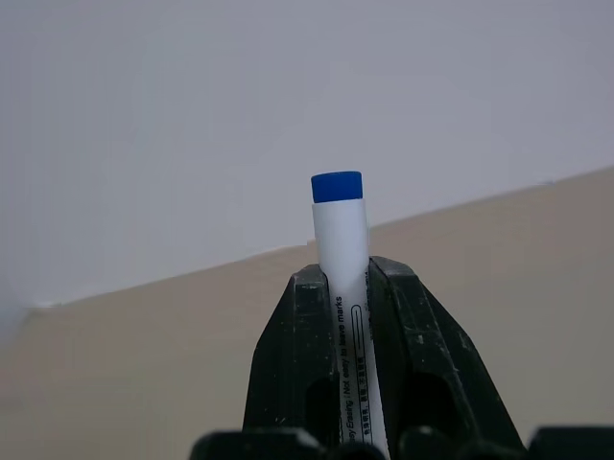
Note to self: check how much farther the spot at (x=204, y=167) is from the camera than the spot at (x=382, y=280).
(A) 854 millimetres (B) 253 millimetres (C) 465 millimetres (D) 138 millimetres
C
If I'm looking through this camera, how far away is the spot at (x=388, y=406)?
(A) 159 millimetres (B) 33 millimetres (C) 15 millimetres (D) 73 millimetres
D
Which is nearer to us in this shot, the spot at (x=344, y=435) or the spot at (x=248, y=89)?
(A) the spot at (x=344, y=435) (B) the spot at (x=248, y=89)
A
